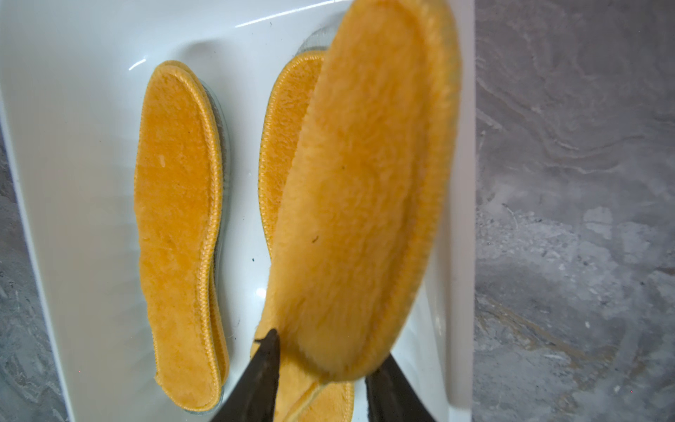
Question: How much farther forward along the tool axis is the yellow insole at (x=179, y=160) than the fingertips? Tell me briefly.
Answer: Approximately 92 millimeters.

Question: Could you tell me how far to the left or right the yellow insole at (x=179, y=160) is from the fingers? Tell me briefly.
Answer: Approximately 98 millimeters left.

Question: What vertical offset, in the gripper frame, lies between the yellow insole at (x=179, y=160) and the gripper's approach axis? Answer in a sentence.
Answer: The yellow insole at (x=179, y=160) is 44 millimeters up.

